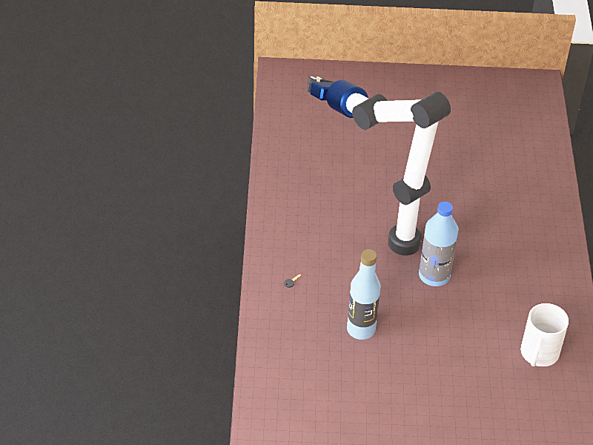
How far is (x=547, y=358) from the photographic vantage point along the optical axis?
111.61 inches

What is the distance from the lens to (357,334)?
2876 mm

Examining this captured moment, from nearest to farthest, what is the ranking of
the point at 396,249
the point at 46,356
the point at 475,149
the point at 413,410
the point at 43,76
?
the point at 413,410
the point at 396,249
the point at 475,149
the point at 46,356
the point at 43,76

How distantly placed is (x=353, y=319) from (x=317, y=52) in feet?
2.89

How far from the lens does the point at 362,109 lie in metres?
2.81

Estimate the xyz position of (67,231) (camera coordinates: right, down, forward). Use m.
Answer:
(-0.645, 0.026, 3.906)

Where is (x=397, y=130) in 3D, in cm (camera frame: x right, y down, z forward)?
(24.2, -22.0, 332.1)

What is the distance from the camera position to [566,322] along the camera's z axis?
2.80 meters

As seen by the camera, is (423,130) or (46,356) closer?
(423,130)

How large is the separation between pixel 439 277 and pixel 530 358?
0.27 metres

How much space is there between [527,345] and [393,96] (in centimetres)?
82.7

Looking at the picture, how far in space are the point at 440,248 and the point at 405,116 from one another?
30.9cm

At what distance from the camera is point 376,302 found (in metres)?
2.81

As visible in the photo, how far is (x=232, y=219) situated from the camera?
3.96 m

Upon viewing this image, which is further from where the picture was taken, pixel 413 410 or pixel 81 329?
pixel 81 329

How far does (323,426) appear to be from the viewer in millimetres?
2737

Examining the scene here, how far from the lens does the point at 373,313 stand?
9.297 ft
